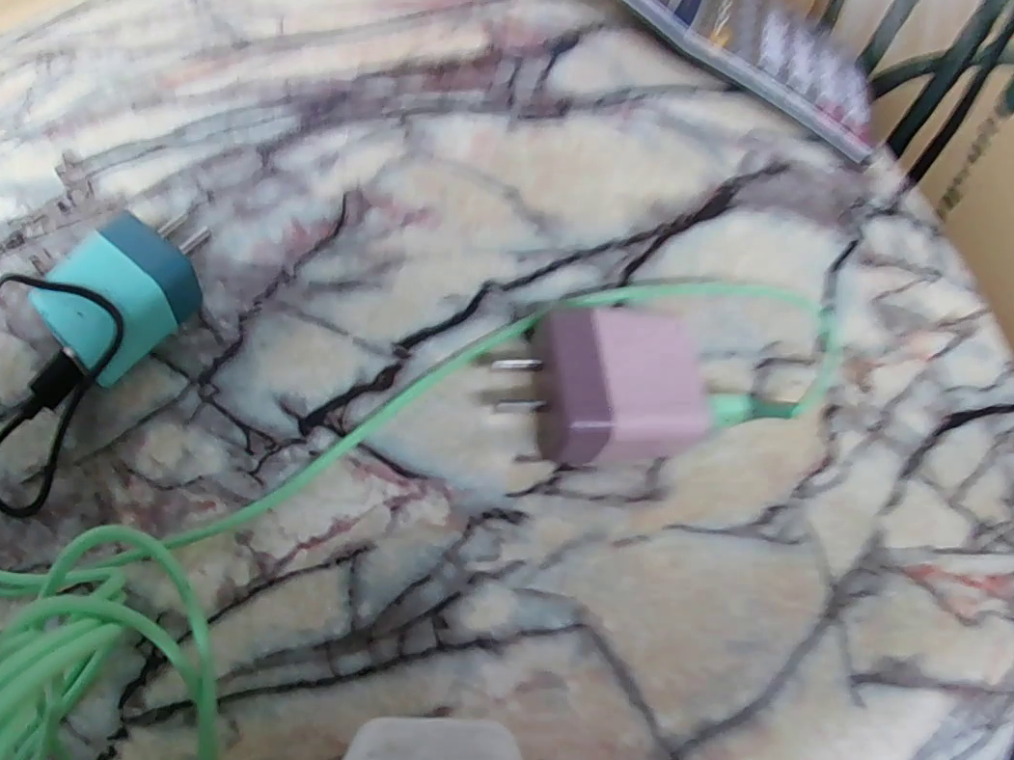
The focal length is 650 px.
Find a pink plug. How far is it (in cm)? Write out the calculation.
Pixel: (620, 373)
Endpoints: (596, 309), (611, 461)
Apparent size = sqrt((611 - 596)**2 + (461 - 309)**2) = 153 px
Physical size ~ 4.3 cm
Depth = focal length * physical size / apparent size = 650 * 4.3 / 153 = 18.3 cm
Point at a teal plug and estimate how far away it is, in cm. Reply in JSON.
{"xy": [127, 263], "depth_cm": 17.9}
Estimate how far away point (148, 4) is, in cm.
28.6
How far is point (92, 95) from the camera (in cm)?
25.1
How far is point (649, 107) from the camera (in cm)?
25.8
